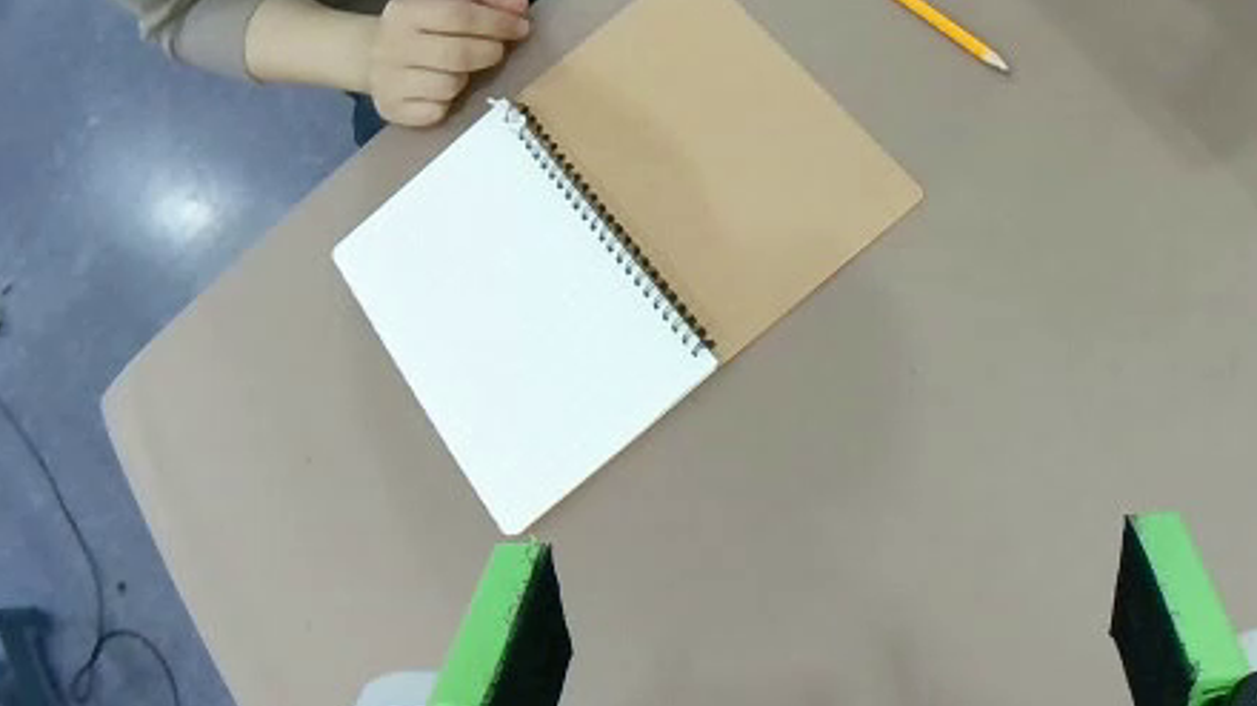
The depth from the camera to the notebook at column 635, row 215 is 56 cm.
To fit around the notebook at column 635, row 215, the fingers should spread 28 cm.
